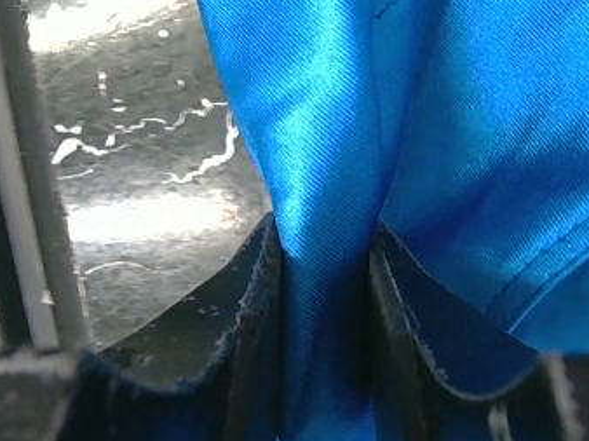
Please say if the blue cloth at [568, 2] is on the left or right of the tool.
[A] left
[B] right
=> B
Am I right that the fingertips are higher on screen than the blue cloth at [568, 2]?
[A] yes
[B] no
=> B
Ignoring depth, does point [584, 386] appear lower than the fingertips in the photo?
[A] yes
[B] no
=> A
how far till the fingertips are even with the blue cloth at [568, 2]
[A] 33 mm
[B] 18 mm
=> B
